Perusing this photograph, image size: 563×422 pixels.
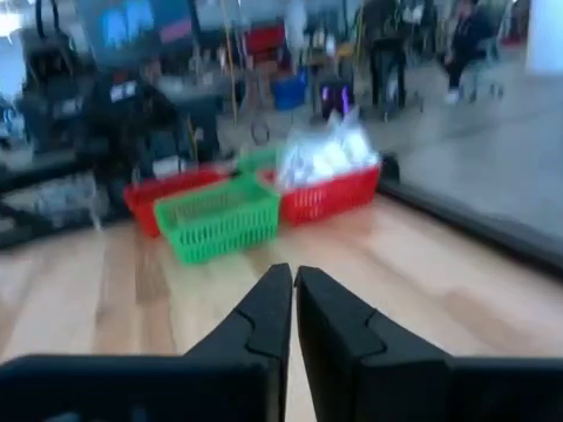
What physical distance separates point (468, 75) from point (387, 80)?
1020mm

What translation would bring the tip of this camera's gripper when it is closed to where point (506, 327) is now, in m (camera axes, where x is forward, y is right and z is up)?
(0.193, 0.169, -0.071)

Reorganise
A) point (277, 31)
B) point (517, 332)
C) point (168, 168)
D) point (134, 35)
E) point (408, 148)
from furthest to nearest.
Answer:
point (277, 31) → point (408, 148) → point (134, 35) → point (168, 168) → point (517, 332)

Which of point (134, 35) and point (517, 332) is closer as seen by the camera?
point (517, 332)

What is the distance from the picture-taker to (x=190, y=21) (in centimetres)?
104.5

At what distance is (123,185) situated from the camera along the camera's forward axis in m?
0.638

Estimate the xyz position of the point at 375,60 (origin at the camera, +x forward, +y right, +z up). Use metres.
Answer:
(4.961, 1.200, 1.932)

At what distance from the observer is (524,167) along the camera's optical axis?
3.014 meters

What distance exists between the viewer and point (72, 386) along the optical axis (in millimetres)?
34

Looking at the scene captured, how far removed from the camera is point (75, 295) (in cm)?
43.5

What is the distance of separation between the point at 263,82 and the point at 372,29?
1574 mm

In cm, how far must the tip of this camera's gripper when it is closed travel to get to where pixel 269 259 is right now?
34.3

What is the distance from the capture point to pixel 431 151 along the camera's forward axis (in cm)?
370.2

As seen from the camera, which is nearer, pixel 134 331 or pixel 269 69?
pixel 134 331

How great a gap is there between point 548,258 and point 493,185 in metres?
2.740

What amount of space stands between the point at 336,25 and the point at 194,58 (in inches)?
165.66

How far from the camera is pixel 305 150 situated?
0.540 metres

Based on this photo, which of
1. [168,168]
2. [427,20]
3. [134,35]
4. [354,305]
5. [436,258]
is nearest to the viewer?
[354,305]

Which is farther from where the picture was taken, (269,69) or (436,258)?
(269,69)

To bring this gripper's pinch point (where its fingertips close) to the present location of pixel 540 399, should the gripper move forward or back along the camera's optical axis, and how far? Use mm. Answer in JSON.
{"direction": "back", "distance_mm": 72}

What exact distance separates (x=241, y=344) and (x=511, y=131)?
4480 mm

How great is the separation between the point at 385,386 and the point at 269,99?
4.777m

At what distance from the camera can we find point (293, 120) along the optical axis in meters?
4.523

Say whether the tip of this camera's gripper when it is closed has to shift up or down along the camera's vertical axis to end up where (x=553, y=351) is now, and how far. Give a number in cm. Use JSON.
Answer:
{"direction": "down", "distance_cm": 7.9}

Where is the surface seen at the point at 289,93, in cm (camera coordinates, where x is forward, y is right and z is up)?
(466.6, 8.4, 143.6)

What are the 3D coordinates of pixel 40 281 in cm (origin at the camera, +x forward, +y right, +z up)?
(47.9, -31.7, -9.3)

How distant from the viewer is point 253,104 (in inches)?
180.64
